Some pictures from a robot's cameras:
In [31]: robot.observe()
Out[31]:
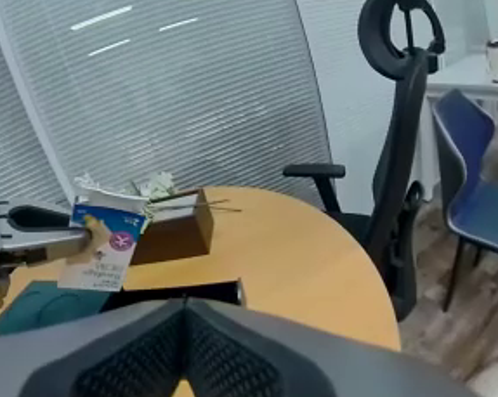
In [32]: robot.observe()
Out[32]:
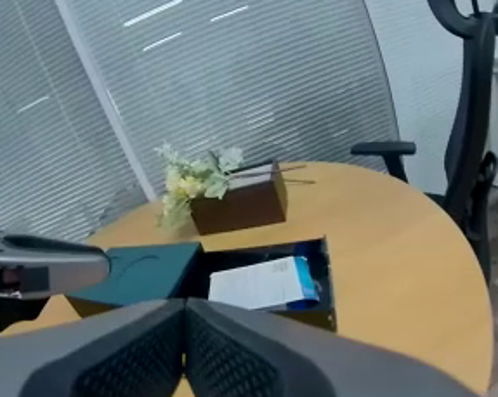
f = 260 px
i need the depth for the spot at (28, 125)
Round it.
Approximately 0.74 m.
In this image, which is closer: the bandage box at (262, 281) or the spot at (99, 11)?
That's the bandage box at (262, 281).
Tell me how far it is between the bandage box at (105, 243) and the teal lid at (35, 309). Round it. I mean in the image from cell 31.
I'd say 0.25 m.
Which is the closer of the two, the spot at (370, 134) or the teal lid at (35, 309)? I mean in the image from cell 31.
The teal lid at (35, 309) sits closer.
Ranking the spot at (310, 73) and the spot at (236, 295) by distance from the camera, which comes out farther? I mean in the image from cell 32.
The spot at (310, 73) lies farther out.
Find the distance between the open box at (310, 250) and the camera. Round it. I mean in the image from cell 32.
It's 0.40 m away.
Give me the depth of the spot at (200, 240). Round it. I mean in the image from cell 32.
About 0.58 m from the camera.
